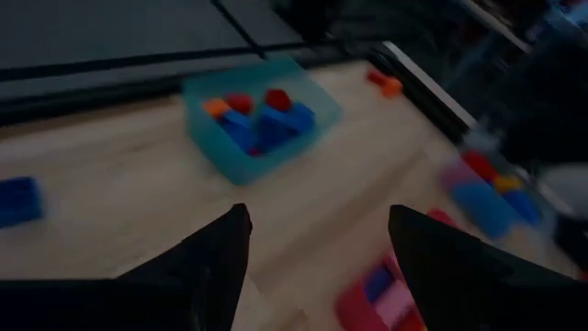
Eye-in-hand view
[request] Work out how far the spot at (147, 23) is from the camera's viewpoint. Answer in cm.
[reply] about 177.6 cm
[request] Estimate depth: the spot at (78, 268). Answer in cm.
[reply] about 24.3 cm
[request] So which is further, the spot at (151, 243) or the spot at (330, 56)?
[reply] the spot at (330, 56)
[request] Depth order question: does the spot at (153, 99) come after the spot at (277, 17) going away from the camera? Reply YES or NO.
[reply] NO
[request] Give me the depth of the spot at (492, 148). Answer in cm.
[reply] about 57.9 cm
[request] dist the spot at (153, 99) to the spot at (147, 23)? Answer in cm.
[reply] about 175.7 cm
